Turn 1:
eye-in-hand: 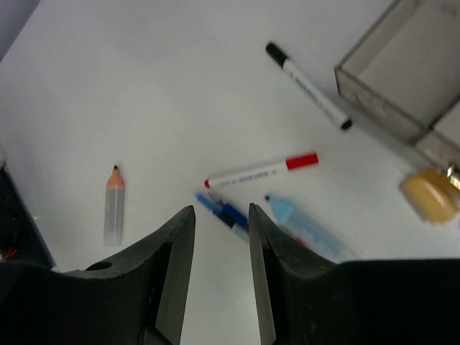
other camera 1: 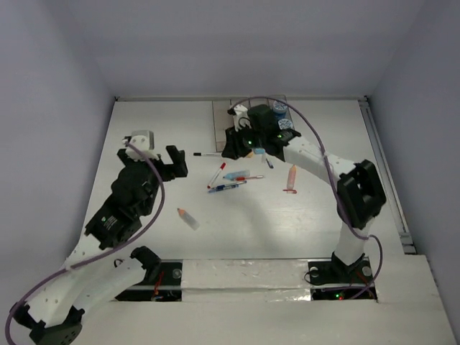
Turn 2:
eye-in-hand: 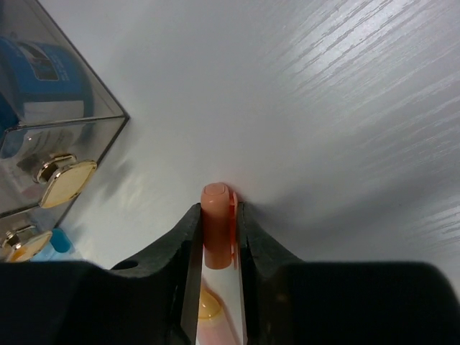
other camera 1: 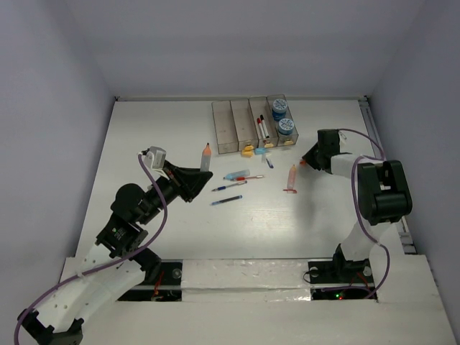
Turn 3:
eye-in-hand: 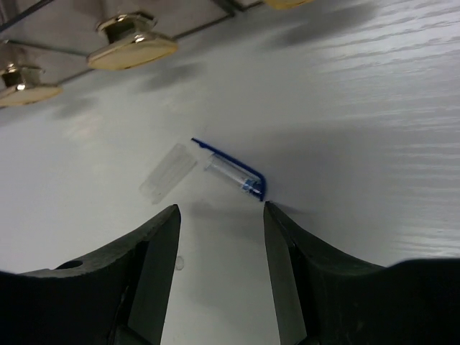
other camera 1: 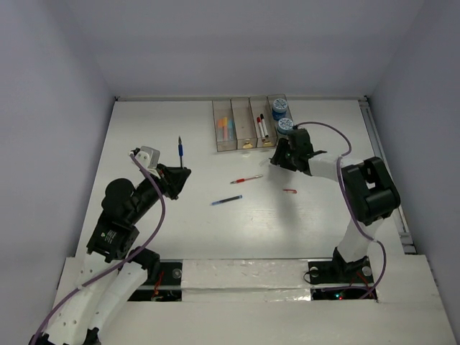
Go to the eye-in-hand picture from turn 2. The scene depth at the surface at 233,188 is 15.2 centimetres.
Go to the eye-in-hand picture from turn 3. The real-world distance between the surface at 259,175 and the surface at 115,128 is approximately 9.9 centimetres.
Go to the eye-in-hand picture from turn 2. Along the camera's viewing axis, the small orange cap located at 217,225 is 13.8 centimetres out.
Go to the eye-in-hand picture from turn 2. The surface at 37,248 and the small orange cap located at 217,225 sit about 15.8 centimetres from each other.
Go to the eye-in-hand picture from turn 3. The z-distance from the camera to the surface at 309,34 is 12.7 centimetres.
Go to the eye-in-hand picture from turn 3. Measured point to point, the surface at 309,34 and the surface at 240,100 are 4.3 centimetres apart.
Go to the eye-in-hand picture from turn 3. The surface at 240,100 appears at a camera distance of 14.6 centimetres.
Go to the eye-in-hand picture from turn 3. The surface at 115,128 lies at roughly 18.1 centimetres from the camera.
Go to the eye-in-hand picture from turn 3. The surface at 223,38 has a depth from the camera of 14.2 centimetres.
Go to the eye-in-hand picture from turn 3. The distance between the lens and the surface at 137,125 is 17.4 centimetres.
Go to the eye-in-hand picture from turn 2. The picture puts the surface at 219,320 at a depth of 17.0 centimetres.
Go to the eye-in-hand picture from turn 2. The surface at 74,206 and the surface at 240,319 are 15.0 centimetres apart.
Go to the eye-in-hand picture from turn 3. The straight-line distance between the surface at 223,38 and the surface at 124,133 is 8.5 centimetres.
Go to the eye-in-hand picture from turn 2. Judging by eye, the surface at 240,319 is 17.2 centimetres from the camera.
